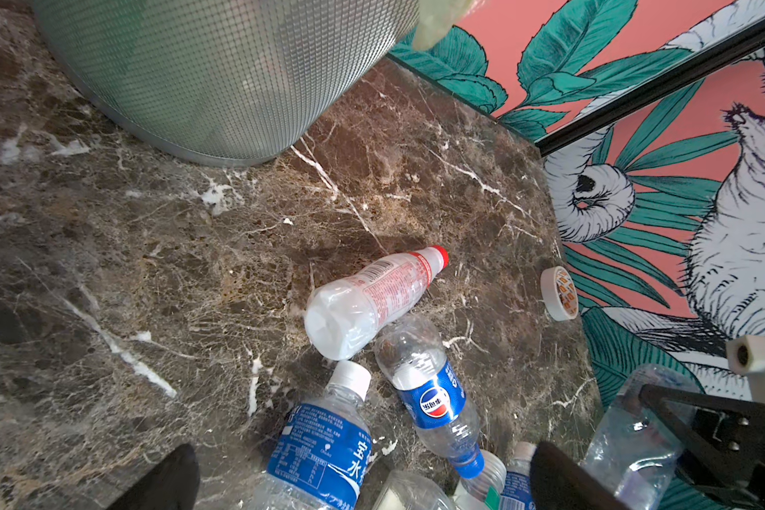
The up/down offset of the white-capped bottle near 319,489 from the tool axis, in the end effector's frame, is 4.7 inches down.
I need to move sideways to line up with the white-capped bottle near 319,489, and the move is 1.0 inches left.
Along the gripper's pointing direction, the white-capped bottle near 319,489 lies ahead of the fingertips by 2.7 inches.
